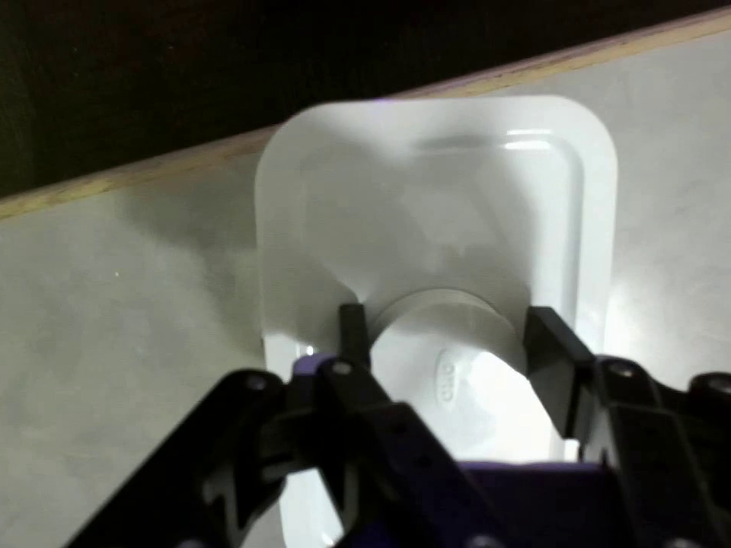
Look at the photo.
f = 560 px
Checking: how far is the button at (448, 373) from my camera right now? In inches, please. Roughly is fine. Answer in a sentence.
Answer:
The range from the camera to the button at (448, 373) is 6 inches.
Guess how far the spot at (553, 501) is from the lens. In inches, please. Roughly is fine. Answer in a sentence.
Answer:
The distance from the camera to the spot at (553, 501) is 3 inches.
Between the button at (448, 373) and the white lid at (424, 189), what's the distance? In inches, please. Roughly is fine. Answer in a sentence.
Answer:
Measured in 3D, the distance from the button at (448, 373) to the white lid at (424, 189) is 2 inches.
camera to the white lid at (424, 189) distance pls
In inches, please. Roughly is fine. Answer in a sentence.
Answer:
The white lid at (424, 189) has a depth from the camera of 6 inches.
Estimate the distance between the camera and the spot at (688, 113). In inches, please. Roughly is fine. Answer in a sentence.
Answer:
As far as I can tell, the spot at (688, 113) is 13 inches from the camera.
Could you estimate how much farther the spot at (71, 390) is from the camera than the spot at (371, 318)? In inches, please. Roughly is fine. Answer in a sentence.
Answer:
The difference in camera distance, the spot at (71, 390) minus the spot at (371, 318), is 9 inches.
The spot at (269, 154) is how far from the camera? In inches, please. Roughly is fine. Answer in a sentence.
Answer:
The estimated depth of the spot at (269, 154) from the camera is 6 inches.
